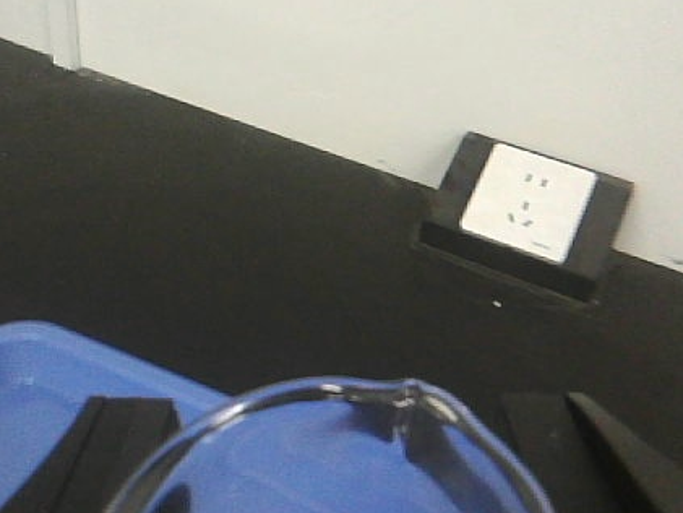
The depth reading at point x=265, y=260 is 61.8 cm.
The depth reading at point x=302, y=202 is 69.0 cm.
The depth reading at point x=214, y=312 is 56.4 cm.
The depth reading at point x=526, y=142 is 67.6 cm.
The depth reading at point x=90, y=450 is 10.5 cm.
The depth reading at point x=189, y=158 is 72.4 cm.
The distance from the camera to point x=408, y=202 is 70.9 cm.
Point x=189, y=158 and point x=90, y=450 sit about 63.9 cm from each other.
